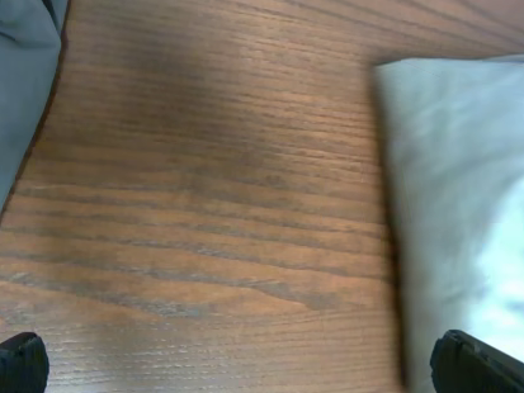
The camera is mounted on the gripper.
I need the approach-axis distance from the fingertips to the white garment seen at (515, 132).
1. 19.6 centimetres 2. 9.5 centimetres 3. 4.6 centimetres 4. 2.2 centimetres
1.
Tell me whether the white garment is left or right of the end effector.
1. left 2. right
2.
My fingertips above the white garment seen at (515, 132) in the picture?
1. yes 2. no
2.
